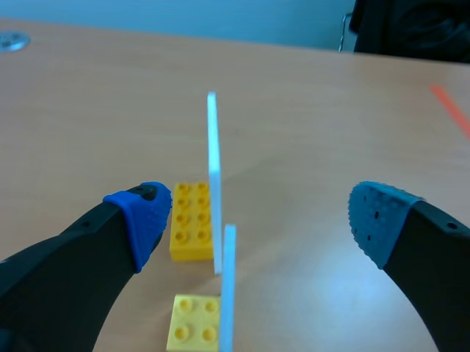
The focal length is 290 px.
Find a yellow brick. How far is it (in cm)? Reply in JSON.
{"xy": [192, 232], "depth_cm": 20.3}
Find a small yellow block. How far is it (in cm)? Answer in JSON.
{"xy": [193, 333], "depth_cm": 16.6}
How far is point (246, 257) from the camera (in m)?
0.221
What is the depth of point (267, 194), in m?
0.265
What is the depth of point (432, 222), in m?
0.082
